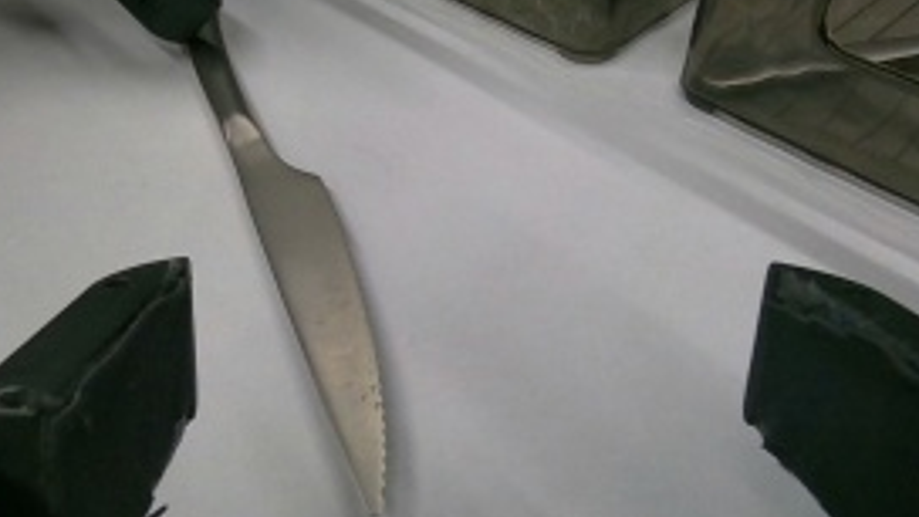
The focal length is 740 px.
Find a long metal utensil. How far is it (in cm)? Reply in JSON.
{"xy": [285, 194], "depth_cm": 20.1}
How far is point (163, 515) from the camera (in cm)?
14.2
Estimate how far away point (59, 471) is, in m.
0.061
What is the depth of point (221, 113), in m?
0.226
